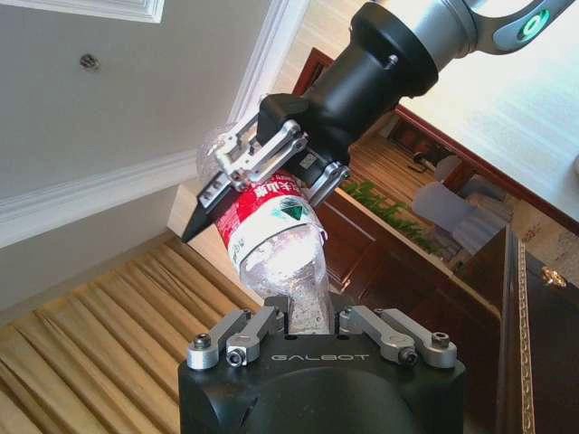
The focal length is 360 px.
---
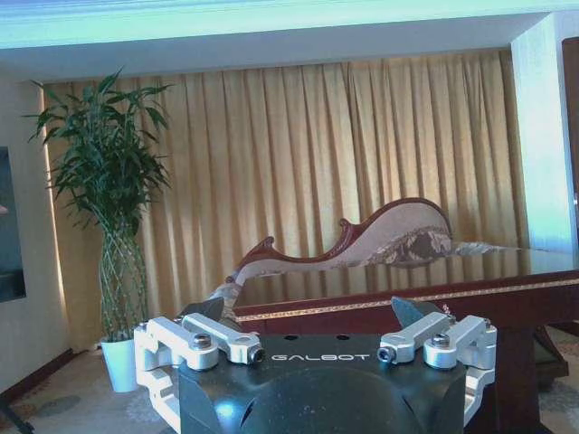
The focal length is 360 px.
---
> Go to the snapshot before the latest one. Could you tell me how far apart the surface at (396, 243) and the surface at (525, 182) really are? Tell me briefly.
Straight line: 2.5 feet.
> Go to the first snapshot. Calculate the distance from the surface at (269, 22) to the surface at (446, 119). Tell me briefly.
Around 4.0 feet, point to point.
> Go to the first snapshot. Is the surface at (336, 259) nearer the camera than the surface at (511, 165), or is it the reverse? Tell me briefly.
the surface at (511, 165)
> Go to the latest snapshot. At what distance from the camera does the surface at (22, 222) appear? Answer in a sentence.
It's 8.6 feet away.
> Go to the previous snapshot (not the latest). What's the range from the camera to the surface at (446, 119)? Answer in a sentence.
It's 5.9 feet away.
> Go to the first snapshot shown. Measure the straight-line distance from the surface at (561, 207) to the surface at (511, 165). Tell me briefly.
~1.0 feet
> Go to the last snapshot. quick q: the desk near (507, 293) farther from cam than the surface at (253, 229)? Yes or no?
no
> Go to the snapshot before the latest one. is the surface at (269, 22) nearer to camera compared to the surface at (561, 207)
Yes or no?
no
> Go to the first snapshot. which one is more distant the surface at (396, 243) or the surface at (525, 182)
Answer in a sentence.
That's the surface at (396, 243).
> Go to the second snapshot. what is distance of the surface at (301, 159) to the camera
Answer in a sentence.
The depth is 10.4 feet.
